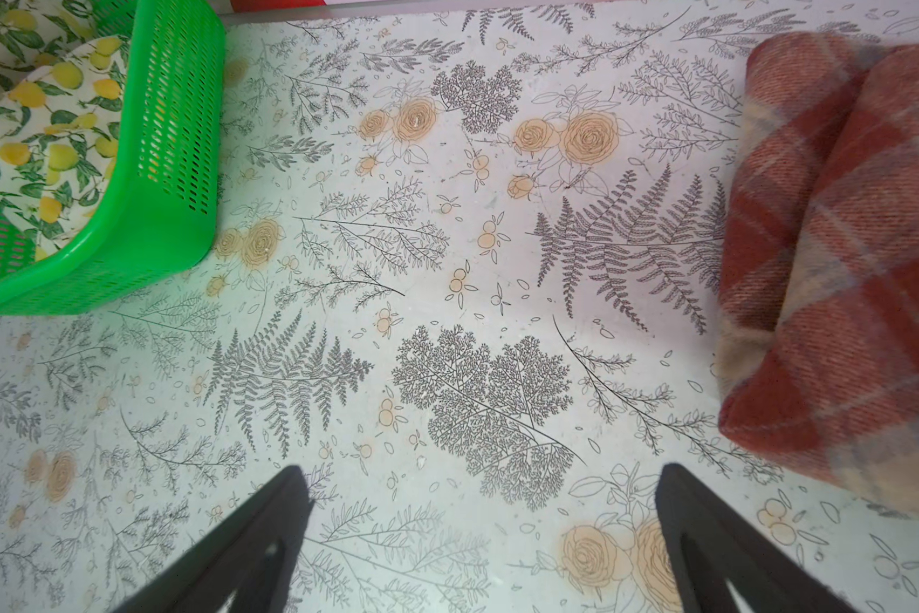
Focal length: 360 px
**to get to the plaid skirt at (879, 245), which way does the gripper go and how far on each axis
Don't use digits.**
right by seventeen centimetres, up by three centimetres, forward by eight centimetres

